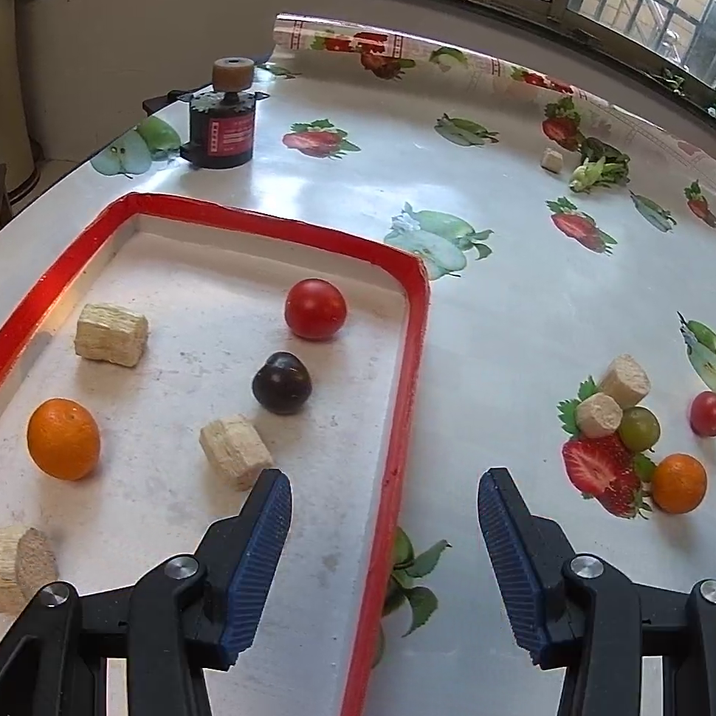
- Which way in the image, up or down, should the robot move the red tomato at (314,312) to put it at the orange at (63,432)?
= down
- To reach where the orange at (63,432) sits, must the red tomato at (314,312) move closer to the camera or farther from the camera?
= closer
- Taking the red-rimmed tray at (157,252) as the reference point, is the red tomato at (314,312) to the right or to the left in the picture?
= right
